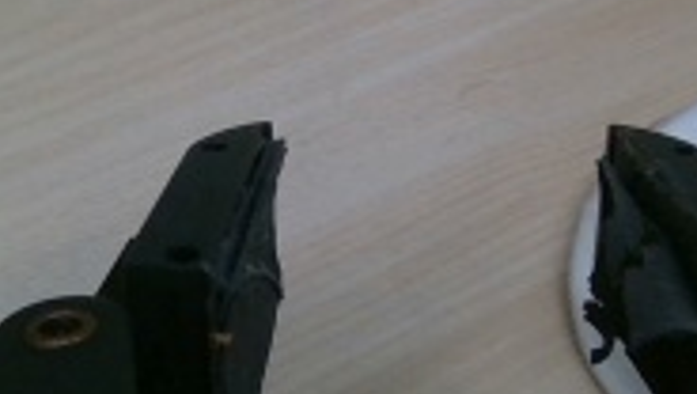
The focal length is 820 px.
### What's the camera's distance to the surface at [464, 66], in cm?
It's roughly 18.2 centimetres from the lens.

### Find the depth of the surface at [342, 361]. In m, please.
Looks like 0.144 metres.

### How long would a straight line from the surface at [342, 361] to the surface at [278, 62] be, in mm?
Around 65 millimetres.

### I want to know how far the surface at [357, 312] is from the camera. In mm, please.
149 millimetres, roughly.

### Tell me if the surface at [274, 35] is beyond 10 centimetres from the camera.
yes

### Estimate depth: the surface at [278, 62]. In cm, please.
It's roughly 17.2 centimetres from the lens.

